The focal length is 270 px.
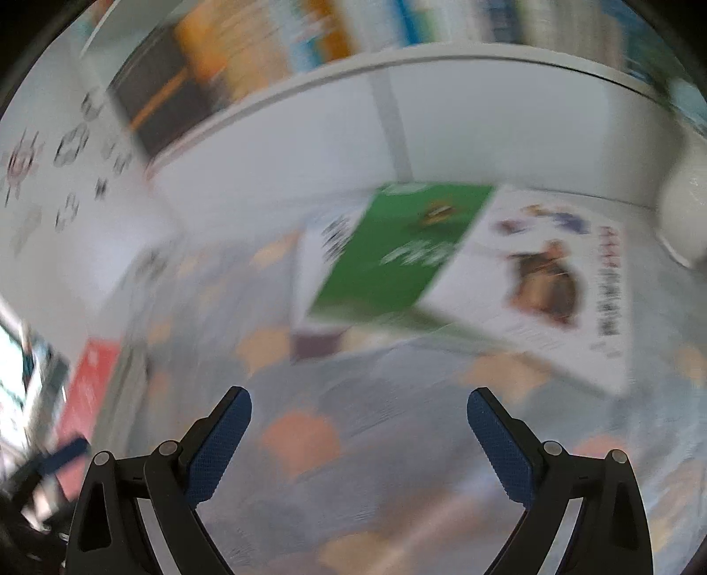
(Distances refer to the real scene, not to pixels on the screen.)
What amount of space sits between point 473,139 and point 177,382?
39.7 cm

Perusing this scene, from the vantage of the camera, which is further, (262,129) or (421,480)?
(262,129)

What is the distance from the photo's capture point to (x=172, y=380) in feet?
0.629

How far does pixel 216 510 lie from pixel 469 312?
0.208 metres

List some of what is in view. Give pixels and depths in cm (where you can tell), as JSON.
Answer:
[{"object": "green book", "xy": [397, 252], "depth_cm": 24.4}, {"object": "white illustrated book", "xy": [552, 283], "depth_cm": 17.7}, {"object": "red book", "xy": [90, 385]}]

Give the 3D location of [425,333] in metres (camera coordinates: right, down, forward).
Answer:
(0.046, 0.017, 0.175)

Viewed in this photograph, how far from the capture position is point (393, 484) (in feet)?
0.370

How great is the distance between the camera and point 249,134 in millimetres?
313

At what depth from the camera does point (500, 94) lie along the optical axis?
8.01 inches

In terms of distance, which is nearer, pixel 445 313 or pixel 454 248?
pixel 445 313

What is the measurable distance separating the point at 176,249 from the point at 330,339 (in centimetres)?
43.7

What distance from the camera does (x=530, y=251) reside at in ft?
0.689

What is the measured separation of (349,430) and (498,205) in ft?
0.957

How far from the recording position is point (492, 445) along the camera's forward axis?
8.0cm

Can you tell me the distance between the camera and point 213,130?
1.023 ft

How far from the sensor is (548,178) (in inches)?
9.91

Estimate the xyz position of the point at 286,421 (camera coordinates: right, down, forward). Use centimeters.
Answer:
(-4.1, 6.8, 15.1)

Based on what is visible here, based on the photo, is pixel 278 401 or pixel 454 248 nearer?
pixel 278 401
